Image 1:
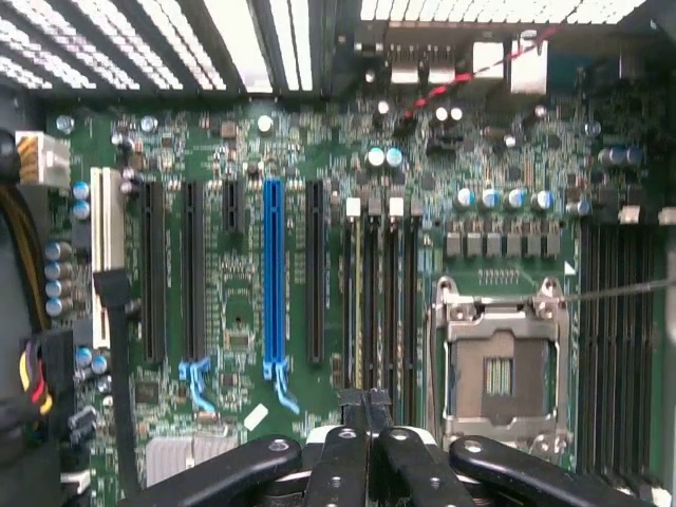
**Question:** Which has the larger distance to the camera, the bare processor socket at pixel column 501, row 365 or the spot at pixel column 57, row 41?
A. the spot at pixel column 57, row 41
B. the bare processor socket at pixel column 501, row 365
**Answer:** B.

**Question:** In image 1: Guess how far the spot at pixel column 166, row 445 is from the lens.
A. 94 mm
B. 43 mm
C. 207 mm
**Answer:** C.

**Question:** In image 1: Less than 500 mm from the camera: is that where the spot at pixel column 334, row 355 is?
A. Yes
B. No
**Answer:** A.

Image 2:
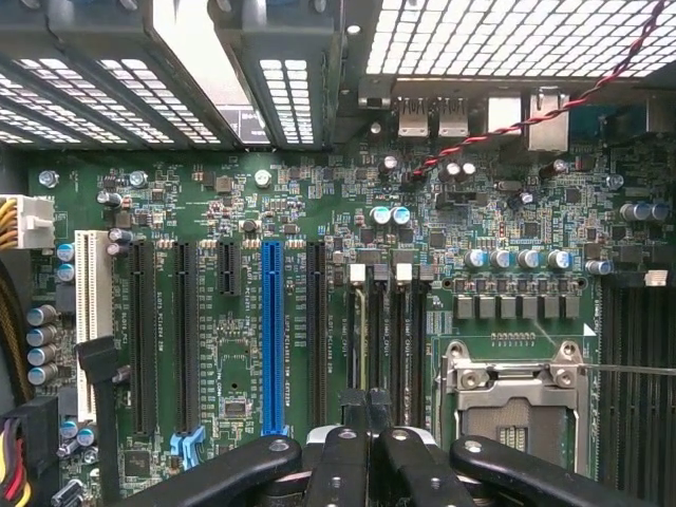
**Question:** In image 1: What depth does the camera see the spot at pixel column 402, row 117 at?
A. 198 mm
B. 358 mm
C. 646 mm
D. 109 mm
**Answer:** A.

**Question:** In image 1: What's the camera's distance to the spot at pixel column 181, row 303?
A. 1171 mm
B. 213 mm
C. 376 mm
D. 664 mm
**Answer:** B.

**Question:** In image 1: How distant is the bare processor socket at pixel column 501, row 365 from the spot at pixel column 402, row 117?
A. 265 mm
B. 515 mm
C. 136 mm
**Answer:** C.

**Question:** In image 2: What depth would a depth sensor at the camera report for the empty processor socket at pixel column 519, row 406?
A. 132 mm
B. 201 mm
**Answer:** B.

